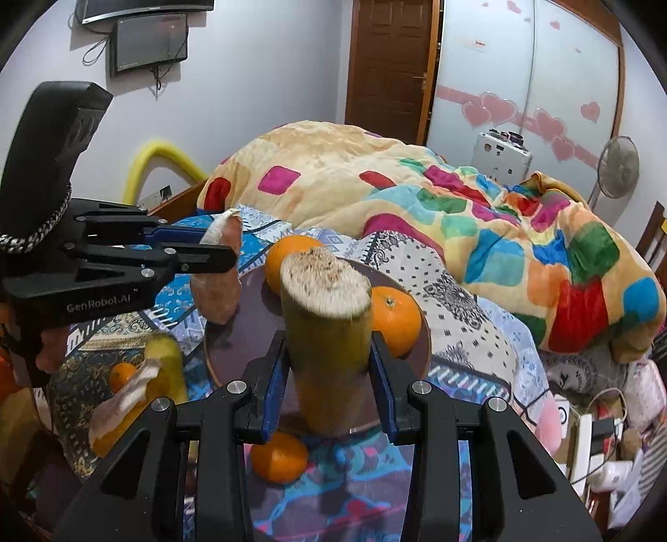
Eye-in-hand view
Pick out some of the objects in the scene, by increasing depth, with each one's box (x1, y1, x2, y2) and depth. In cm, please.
- orange fruit: [250, 432, 308, 484], 12.3 cm
- orange fruit: [108, 362, 137, 394], 15.1 cm
- orange fruit: [371, 286, 421, 357], 18.8 cm
- brown round plate: [204, 260, 431, 434], 21.8 cm
- orange fruit: [264, 235, 324, 295], 23.7 cm
- yellow foam tube: [123, 140, 208, 205], 99.8 cm
- white suitcase: [471, 129, 532, 188], 113.9 cm

